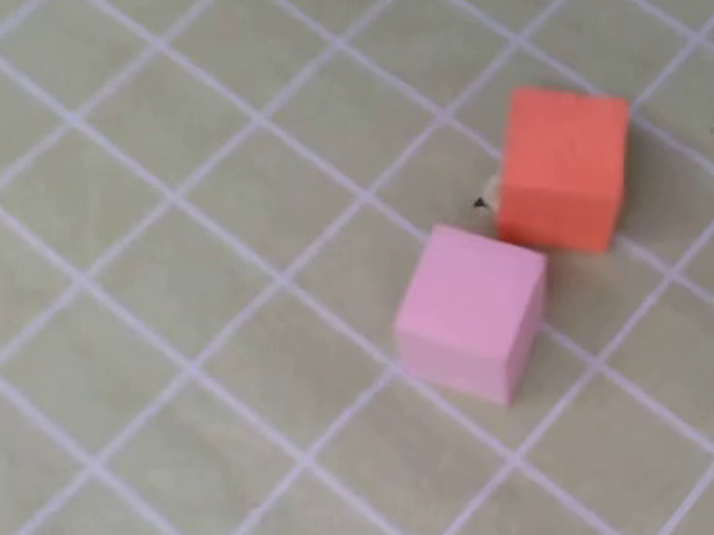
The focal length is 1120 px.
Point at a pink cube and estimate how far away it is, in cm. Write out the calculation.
Pixel: (469, 316)
Edge pixels: (446, 386), (494, 240)
Span in pixels = √((494 - 446)² + (386 - 240)²) = 154 px
Real span ≈ 4.6 cm
Depth = focal length × real span / span in pixels = 1120 × 4.6 / 154 = 33.5 cm
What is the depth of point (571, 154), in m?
0.332
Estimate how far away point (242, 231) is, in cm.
36.2
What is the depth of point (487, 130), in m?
0.376
